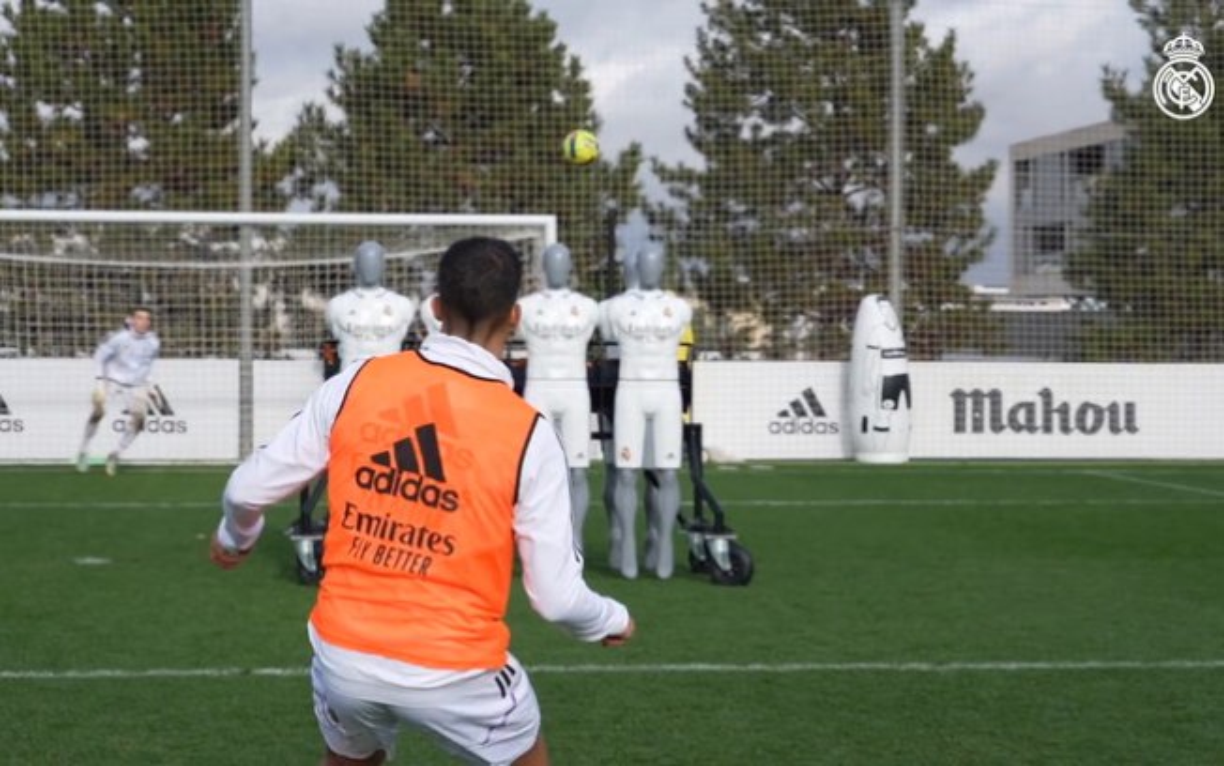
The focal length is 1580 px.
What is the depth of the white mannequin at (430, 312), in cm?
1030.5
